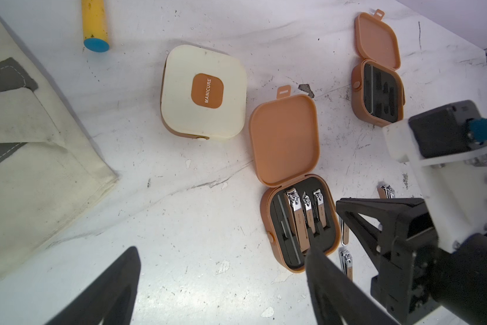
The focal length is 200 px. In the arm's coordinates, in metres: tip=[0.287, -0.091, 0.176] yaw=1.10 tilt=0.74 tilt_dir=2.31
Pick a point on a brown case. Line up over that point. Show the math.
Brown case: at (283, 121)
Where the gripper would land: (185, 218)
Error right in the image ≈ 0.127 m
Error up in the image ≈ 0.121 m
Image right, in the arm's axes = (cos(yaw), sin(yaw)) = (cos(1.10), sin(1.10)) = (0.454, 0.891)
Image up, in the arm's axes = (-sin(yaw), cos(yaw)) = (-0.891, 0.454)
Move = error right × image right + error up × image up = 0.127 × (0.454, 0.891) + 0.121 × (-0.891, 0.454) = (-0.050, 0.168) m
Goal = tip + move = (0.287, -0.091) + (-0.050, 0.168) = (0.237, 0.077) m
Distance to move = √((-0.050)² + 0.168²) = 0.175 m
Lined up before the move (within 0.02 m)? 0.175 ≥ 0.02, so no
